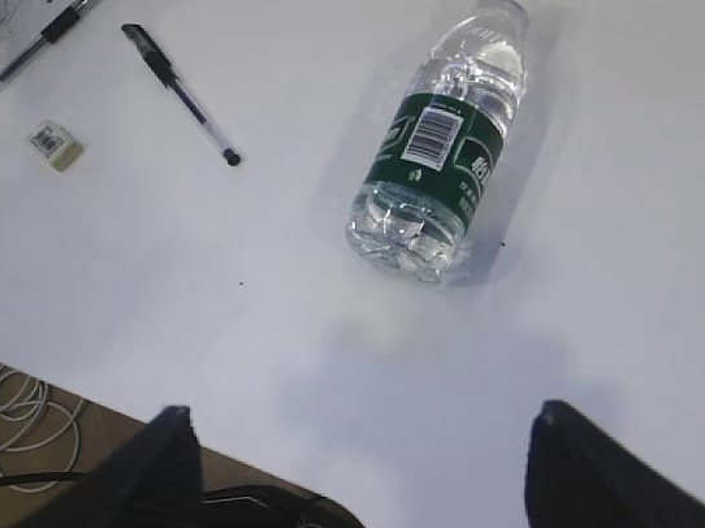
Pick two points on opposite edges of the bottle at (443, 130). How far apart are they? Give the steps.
Real size ≈ 5.8 cm
Edges: (397, 110), (499, 156)
Size in the image = sqrt((499 - 397)^2 + (156 - 110)^2) = 112 px
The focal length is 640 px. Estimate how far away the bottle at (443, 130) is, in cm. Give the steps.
Depth = focal length * real size / size in the image = 640 * 5.8 / 112 = 33.1 cm
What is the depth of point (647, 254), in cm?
33.4
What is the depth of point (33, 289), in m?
0.412
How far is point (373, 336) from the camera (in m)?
0.351
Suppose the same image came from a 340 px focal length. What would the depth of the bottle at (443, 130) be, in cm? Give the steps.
Depth = focal length * real size / size in the image = 340 * 5.8 / 112 = 17.6 cm
